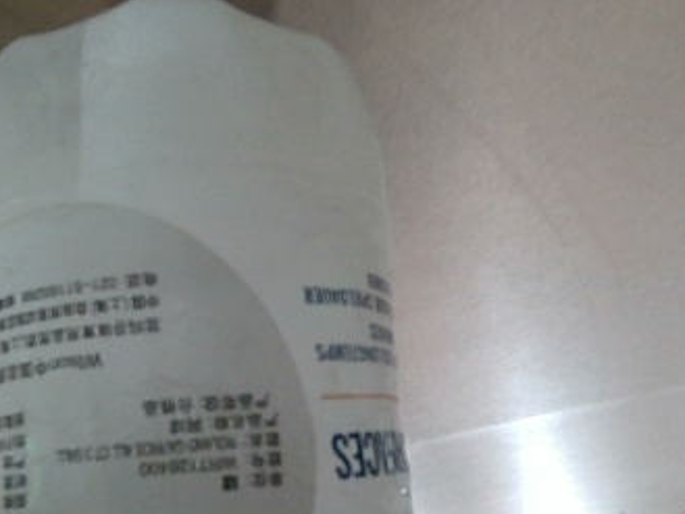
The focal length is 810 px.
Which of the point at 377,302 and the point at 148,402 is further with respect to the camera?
the point at 377,302

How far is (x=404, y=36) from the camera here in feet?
0.59

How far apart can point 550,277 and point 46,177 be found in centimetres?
22.9

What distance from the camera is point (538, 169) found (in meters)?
0.24

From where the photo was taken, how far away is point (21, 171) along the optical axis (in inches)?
4.62

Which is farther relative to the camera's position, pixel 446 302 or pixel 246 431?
pixel 446 302

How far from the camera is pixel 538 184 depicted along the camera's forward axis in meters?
0.24

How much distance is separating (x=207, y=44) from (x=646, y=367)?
0.37 metres

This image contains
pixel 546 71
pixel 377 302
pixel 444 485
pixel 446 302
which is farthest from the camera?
pixel 444 485

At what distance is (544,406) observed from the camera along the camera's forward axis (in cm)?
47.1

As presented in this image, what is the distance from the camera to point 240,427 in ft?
0.34

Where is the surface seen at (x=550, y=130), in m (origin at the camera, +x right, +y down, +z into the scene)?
(0.055, -0.033, 0.222)

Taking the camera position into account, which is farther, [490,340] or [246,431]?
[490,340]

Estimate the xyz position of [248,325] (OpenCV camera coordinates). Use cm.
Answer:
(-1.3, 0.9, 10.7)

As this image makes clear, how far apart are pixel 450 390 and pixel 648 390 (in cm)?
13.9

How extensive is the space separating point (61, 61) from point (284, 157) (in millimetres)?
37

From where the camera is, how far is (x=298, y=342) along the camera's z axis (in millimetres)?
109

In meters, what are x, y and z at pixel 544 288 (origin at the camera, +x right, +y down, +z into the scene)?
(0.077, 0.013, 0.315)

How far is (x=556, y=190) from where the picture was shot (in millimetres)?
251

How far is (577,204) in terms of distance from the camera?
0.859ft

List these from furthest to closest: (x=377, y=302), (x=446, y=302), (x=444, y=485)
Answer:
(x=444, y=485)
(x=446, y=302)
(x=377, y=302)

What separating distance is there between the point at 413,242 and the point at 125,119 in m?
0.16
